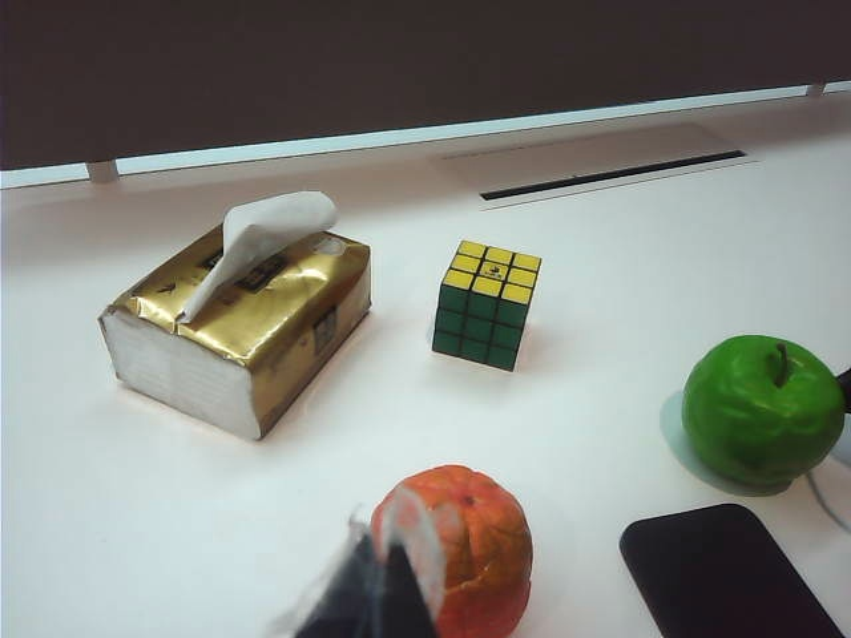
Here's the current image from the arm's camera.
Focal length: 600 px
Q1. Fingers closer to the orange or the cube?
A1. the orange

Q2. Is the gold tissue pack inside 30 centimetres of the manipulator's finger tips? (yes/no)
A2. yes

